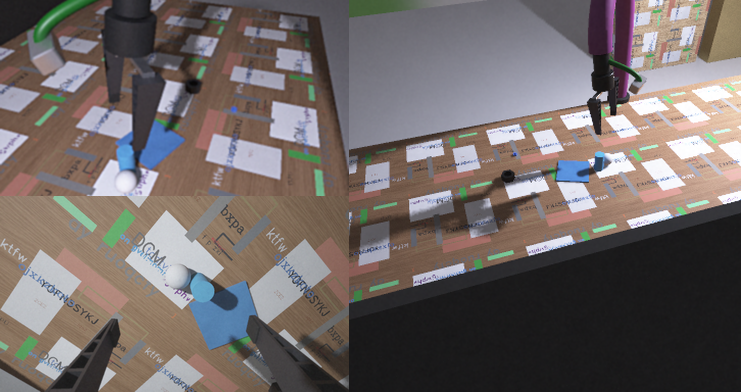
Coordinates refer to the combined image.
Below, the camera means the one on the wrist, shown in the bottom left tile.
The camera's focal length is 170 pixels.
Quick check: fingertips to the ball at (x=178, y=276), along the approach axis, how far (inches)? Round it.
4 in
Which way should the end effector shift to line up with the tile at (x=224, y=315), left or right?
right
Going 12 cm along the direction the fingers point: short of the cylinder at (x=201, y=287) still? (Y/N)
N
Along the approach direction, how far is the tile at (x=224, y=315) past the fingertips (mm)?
133 mm
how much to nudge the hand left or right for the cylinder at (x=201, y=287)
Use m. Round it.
0.03 m right
